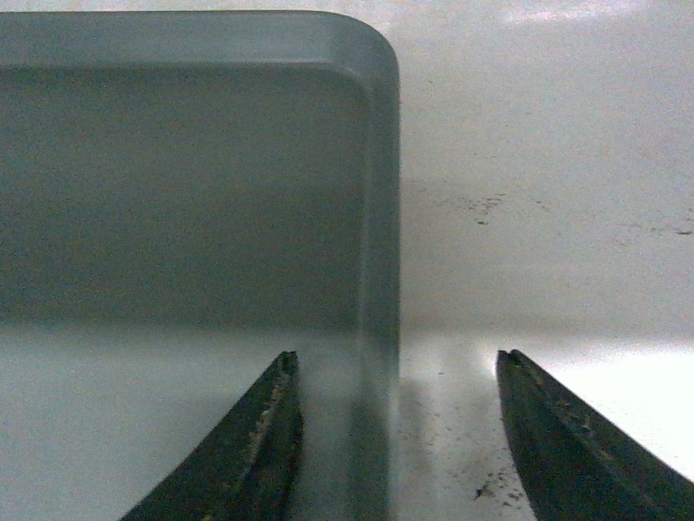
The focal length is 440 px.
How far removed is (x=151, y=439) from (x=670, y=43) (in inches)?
9.07

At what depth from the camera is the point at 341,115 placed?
0.505ft

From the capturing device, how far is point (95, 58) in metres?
0.175

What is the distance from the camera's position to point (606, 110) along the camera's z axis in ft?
0.507

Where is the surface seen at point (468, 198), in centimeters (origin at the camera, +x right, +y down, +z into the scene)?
(3.6, -2.2, 13.6)

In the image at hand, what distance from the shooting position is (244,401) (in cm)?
7.9

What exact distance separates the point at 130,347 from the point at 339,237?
6.4 cm

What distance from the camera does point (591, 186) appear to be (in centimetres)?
13.6

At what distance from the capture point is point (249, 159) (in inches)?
5.72

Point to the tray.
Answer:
(185, 164)

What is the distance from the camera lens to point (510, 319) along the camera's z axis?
11.5 centimetres

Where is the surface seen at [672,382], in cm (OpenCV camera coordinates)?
(7.9, 2.8, 10.6)

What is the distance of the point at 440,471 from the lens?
94 millimetres

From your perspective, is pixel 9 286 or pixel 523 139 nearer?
pixel 9 286

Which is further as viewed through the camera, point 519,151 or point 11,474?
point 519,151

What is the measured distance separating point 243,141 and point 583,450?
0.132m

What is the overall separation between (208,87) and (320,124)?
50 millimetres

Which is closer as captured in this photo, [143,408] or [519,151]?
[143,408]
